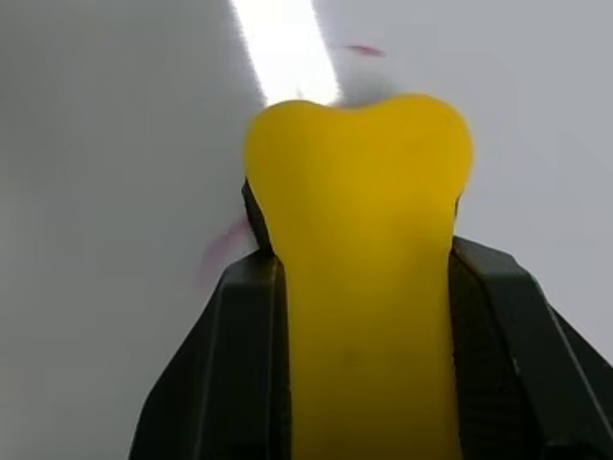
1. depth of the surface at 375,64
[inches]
About 4.8 in from the camera.
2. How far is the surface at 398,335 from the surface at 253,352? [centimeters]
About 2.6 cm, straight-line.
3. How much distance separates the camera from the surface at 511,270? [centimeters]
The depth is 8.5 cm.
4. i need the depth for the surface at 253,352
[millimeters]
It's roughly 70 mm from the lens.
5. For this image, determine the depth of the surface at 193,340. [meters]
0.075 m from the camera.
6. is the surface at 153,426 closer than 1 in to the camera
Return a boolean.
False
